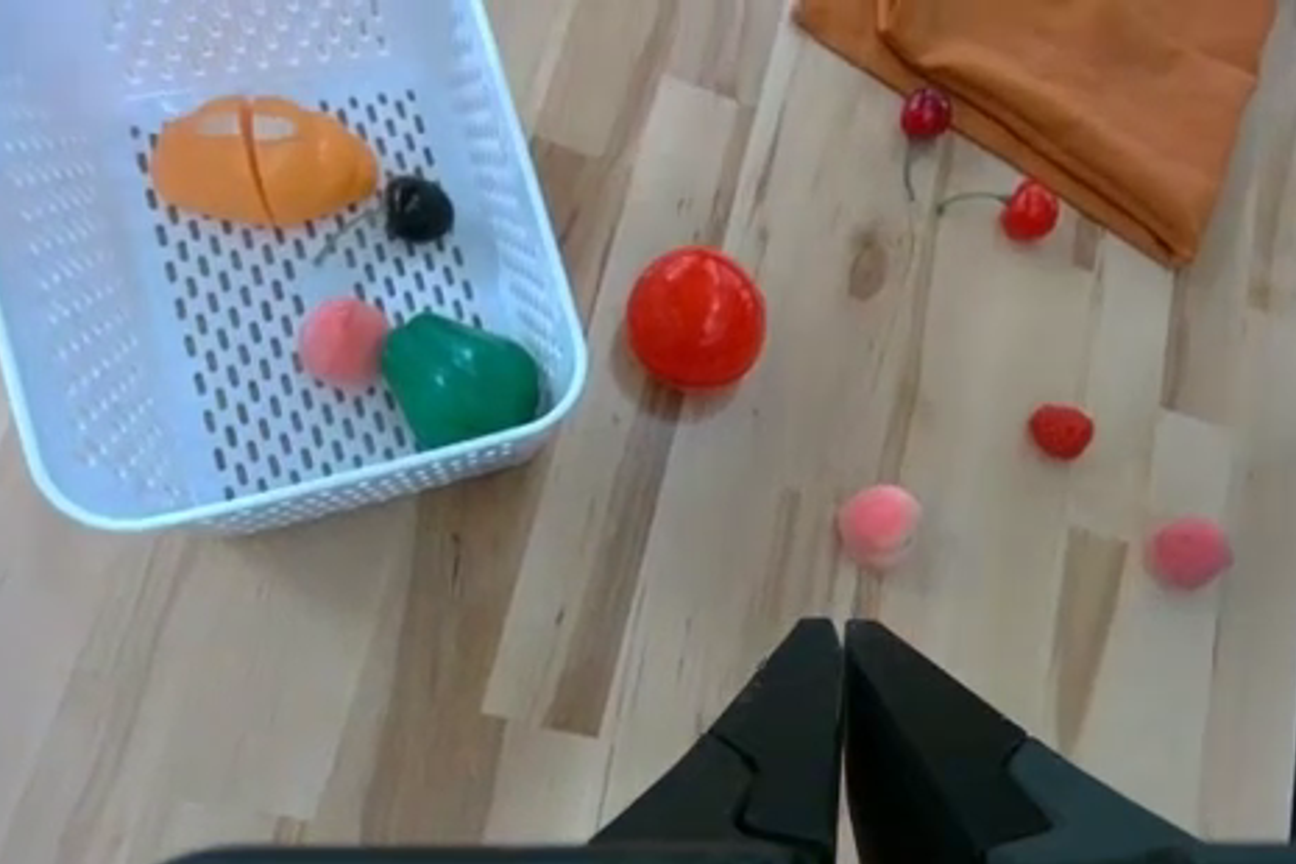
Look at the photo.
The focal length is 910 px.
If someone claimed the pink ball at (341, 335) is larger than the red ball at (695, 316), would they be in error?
yes

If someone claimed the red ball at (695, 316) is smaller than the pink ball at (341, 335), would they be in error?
yes

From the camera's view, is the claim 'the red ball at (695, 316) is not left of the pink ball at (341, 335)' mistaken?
no

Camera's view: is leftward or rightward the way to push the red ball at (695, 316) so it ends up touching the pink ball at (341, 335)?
leftward

